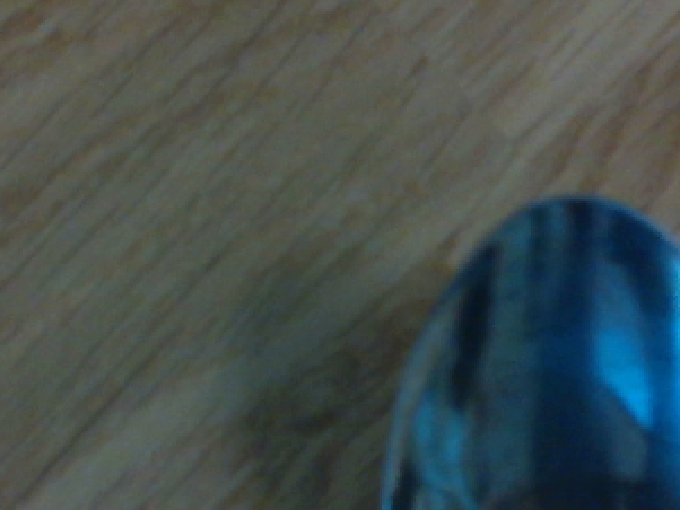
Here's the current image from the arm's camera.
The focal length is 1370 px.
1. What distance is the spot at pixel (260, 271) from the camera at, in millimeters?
162 mm.
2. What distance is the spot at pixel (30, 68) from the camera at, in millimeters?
168 mm.
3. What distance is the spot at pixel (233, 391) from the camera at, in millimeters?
159 mm.
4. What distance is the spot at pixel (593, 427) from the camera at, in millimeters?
134 mm.
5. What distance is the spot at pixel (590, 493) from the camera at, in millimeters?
134 mm.
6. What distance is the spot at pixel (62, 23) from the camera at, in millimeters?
169 mm.
